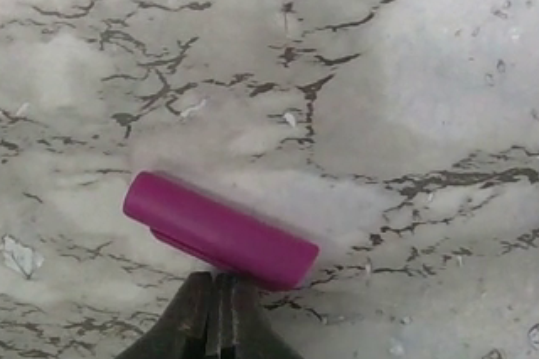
Operator: Would you mind estimating how wide the purple pen cap is? Measure in mm. Digits only.
Robot: 12
Operator: How far away from the viewer does the purple pen cap sit? Measure in mm. Digits only.
Robot: 142
Operator: What length does the purple pen cap have? Measure in mm. Digits only.
Robot: 42
